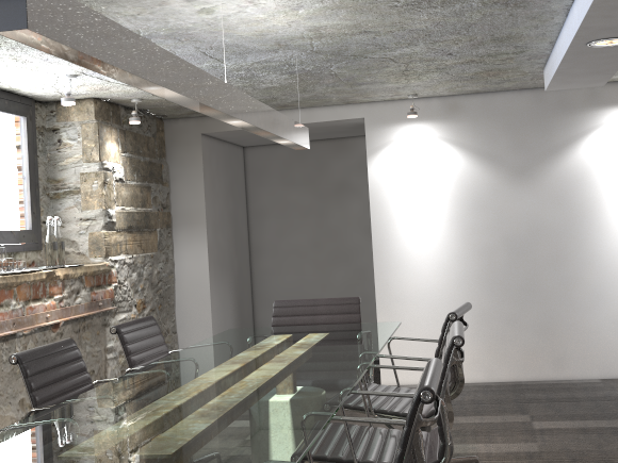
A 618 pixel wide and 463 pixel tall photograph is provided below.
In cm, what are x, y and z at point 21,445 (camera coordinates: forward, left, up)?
(238, 72, -53)

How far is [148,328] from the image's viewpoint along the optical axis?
4476 mm

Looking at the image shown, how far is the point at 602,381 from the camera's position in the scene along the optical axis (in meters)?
6.78

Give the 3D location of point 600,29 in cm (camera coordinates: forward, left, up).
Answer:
(415, -129, 89)

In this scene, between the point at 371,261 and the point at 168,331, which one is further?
the point at 371,261

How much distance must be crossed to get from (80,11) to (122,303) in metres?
4.40

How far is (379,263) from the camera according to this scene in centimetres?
716

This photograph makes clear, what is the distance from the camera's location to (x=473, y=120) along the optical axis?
702 cm

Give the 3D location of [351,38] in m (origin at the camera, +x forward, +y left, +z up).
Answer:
(4.70, -0.21, 0.97)

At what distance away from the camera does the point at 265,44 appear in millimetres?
4707

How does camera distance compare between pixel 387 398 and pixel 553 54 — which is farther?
pixel 553 54

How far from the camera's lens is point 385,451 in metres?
3.22

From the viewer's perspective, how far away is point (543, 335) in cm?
695

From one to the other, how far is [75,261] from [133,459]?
4.14 meters

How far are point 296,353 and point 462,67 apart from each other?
8.80ft

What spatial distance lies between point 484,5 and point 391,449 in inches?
79.9

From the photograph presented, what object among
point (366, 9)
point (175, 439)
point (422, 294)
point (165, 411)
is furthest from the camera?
point (422, 294)

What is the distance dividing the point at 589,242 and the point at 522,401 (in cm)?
139

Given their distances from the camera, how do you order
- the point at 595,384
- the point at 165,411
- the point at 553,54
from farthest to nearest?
the point at 595,384
the point at 553,54
the point at 165,411

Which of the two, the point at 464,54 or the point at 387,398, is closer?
the point at 387,398

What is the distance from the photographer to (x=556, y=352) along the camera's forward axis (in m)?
6.94

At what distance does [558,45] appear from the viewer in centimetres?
499

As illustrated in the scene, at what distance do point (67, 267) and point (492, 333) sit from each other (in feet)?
10.5
